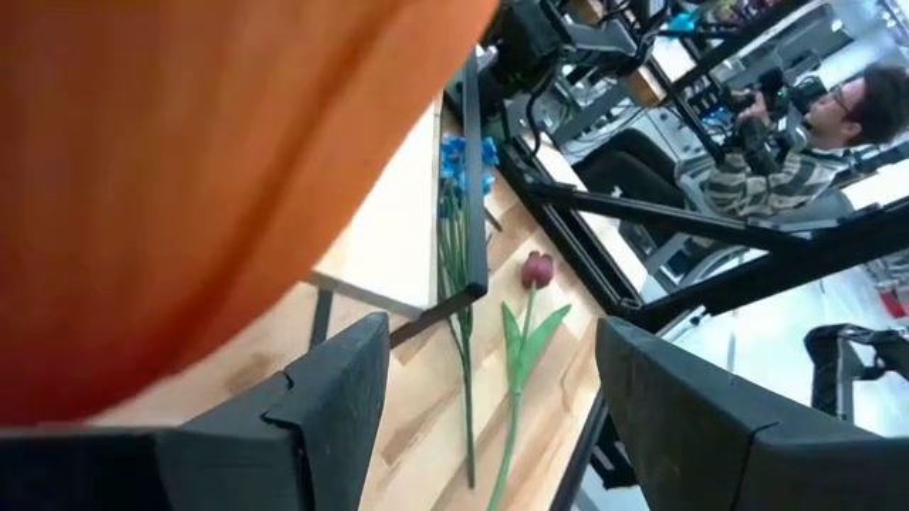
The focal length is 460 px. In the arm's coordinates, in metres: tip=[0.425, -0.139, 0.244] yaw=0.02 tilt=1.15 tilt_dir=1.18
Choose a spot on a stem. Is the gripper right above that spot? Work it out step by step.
Stem: pixel (516, 395)
Spot straight below the gripper: (193, 487)
Error right in the picture ~ 0.249 m
Error up in the picture ~ 0.109 m
Picture right, in the arm's axes = (cos(yaw), sin(yaw)) = (cos(0.02), sin(0.02)) = (1.000, 0.020)
Picture up, in the arm's axes = (-sin(yaw), cos(yaw)) = (-0.020, 1.000)
Move = error right * picture right + error up * picture up = 0.249 * (1.000, 0.020) + 0.109 * (-0.020, 1.000) = (0.247, 0.114) m
New position = tip + move = (0.425, -0.139) + (0.247, 0.114) = (0.672, -0.025) m
Length of the move = sqrt(0.247**2 + 0.114**2) = 0.272 m
Lined up (within 0.02 m)? 0.272 >= 0.02, so no
